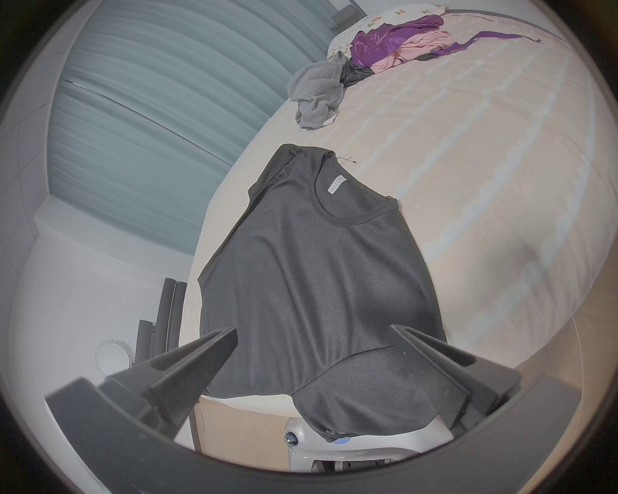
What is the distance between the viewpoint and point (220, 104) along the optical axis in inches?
40.14

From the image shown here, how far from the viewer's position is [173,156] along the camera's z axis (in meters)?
1.21

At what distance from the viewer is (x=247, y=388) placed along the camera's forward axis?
22.4cm

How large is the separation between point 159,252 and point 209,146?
1794 mm

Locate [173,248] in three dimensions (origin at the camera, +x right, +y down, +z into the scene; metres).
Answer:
(-2.043, 0.030, 2.100)

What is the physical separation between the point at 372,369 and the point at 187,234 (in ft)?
8.40

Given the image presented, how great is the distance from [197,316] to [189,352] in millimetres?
649

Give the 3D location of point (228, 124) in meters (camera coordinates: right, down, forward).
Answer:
(-0.705, -1.071, 1.171)

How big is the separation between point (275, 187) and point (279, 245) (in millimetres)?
165

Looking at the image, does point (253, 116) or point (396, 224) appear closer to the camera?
point (396, 224)

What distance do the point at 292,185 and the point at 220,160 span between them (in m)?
1.52

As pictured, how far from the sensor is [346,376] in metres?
0.13

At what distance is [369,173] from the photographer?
0.21 meters

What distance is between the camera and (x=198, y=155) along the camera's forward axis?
1286mm

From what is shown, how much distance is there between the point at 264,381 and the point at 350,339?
0.543 ft

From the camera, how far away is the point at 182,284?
76.59 inches

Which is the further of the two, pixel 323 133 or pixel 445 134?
pixel 323 133

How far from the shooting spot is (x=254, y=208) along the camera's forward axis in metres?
0.44

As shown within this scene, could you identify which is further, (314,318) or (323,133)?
(323,133)

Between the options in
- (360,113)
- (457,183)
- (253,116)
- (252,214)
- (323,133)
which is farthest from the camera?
(253,116)

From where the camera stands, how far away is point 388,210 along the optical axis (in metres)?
0.17

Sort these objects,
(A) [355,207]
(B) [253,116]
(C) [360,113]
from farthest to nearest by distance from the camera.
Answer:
(B) [253,116], (C) [360,113], (A) [355,207]

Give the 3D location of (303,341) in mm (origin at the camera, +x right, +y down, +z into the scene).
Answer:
(-7, 115, 185)
